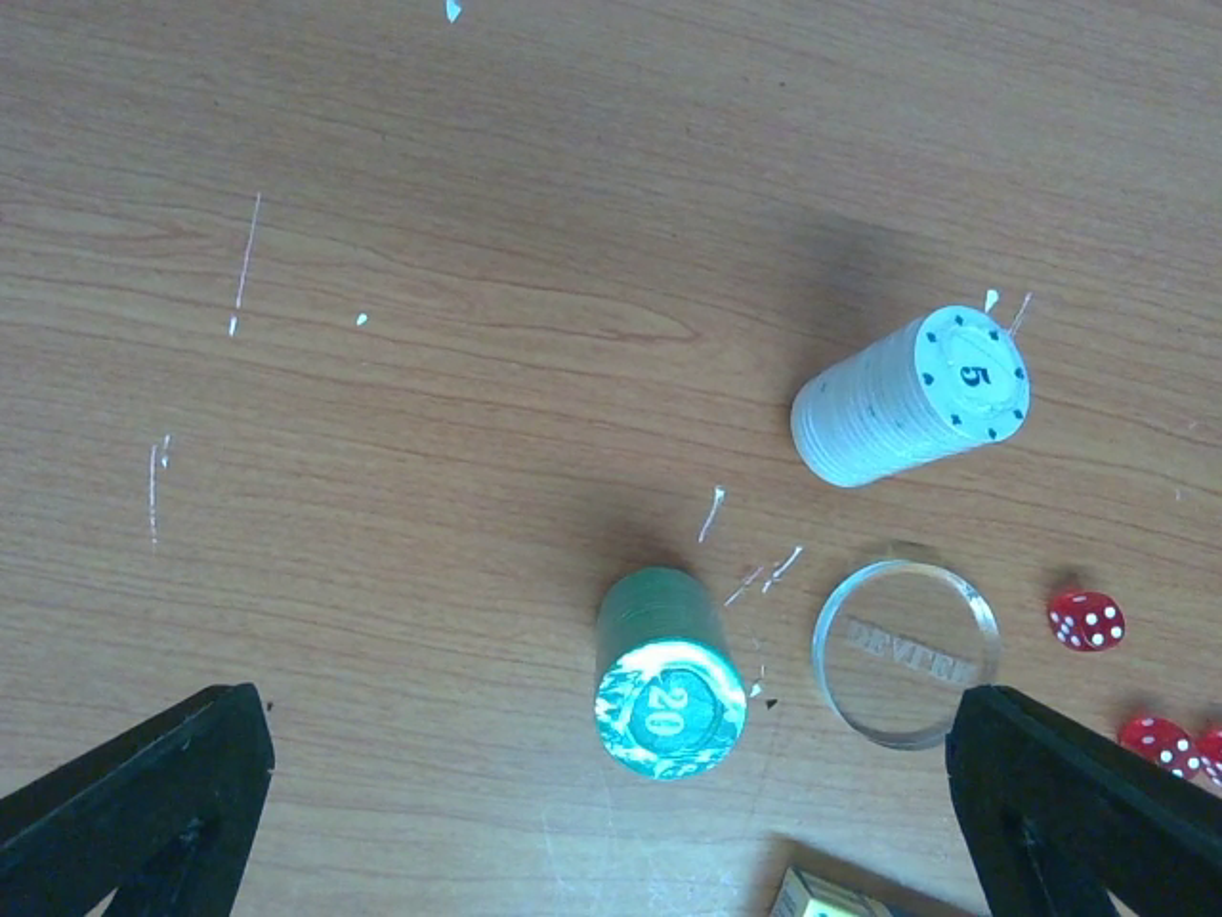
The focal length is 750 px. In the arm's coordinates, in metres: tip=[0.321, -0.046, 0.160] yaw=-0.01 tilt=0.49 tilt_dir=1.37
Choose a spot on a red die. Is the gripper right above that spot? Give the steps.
Red die: at (1152, 736)
Spot straight below the gripper: (565, 592)
Offset right in the image ≈ 0.195 m
Offset up in the image ≈ -0.049 m
Image right, in the arm's axes = (cos(yaw), sin(yaw)) = (cos(-0.01), sin(-0.01)) = (1.000, -0.010)
Image up, in the arm's axes = (-sin(yaw), cos(yaw)) = (0.010, 1.000)
Move = offset right · image right + offset up · image up = 0.195 · (1.000, -0.010) + (-0.049) · (0.010, 1.000) = (0.195, -0.051) m
Goal = tip + move = (0.321, -0.046) + (0.195, -0.051) = (0.516, -0.097) m
Length of the move = √(0.195² + (-0.051)²) = 0.202 m
Lined up (within 0.02 m)? 0.202 ≥ 0.02, so no
